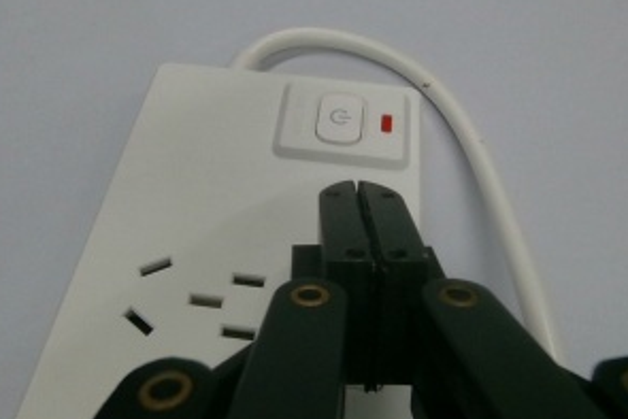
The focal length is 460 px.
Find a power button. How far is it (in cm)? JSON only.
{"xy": [341, 107], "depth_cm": 13.8}
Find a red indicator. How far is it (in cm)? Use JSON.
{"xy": [386, 115], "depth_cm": 13.8}
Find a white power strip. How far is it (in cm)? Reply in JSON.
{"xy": [248, 137], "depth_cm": 13.5}
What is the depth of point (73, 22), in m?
0.196
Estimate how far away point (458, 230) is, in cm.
14.8
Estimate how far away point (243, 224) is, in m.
0.120
